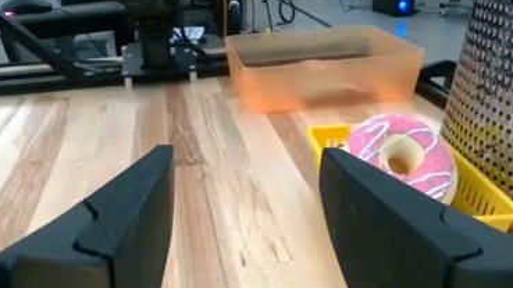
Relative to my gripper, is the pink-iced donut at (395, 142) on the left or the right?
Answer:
right
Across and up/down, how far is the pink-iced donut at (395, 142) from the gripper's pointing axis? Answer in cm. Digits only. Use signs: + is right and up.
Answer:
[12.9, -9.9]
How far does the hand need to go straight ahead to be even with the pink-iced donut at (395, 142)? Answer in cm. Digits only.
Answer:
20.3
